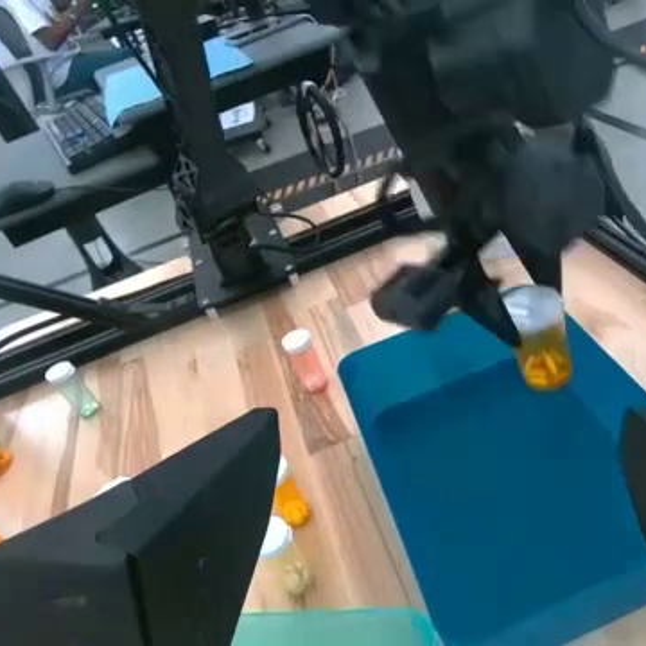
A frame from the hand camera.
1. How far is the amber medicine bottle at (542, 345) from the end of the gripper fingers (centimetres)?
around 31.5 centimetres
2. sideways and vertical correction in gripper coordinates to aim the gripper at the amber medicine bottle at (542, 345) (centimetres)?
9.6 centimetres to the right / 9.7 centimetres down
